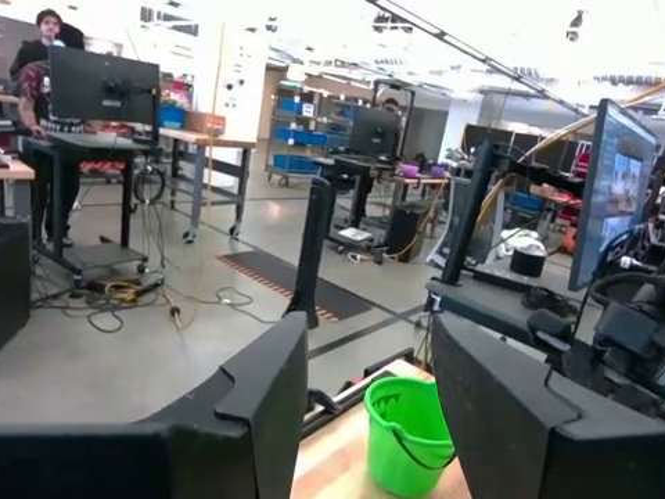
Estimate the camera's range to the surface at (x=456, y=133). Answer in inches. Roughly 215.2 inches.
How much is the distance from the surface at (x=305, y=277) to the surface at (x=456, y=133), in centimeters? It's about 339.6 centimeters.
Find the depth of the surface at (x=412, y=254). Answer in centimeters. It's roughly 499.5 centimeters from the lens.
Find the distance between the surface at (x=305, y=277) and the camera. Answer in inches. The camera is 117.6 inches from the surface at (x=305, y=277).
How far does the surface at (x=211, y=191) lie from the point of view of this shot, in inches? It's about 186.5 inches away.
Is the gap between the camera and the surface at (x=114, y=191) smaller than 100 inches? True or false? False.
